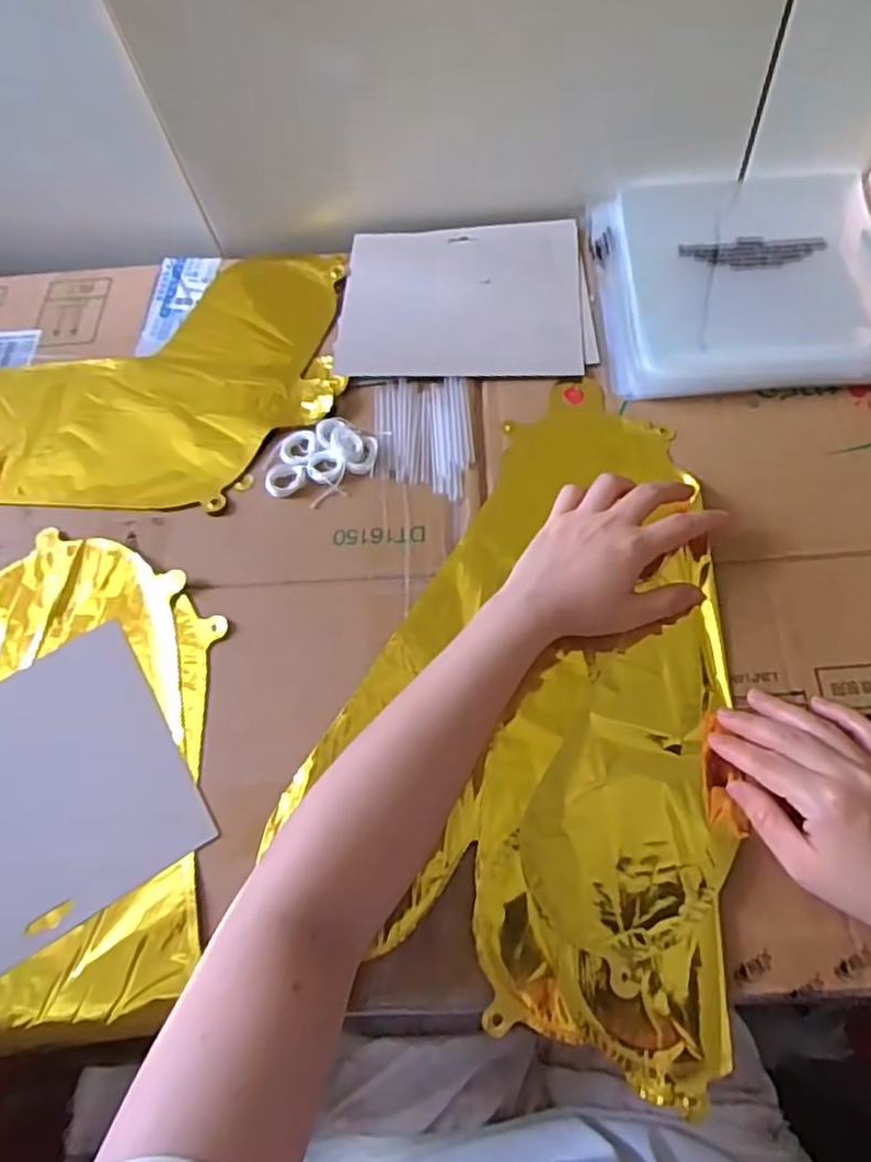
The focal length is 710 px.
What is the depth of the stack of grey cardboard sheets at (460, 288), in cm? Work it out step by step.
Edges: (341, 298), (586, 298)
Physical span ≈ 19.6 cm
Apparent span = 586 − 341 = 245 px
Distance from the camera = focal length × physical span / apparent span = 710 × 19.6 / 245 = 56.8 cm
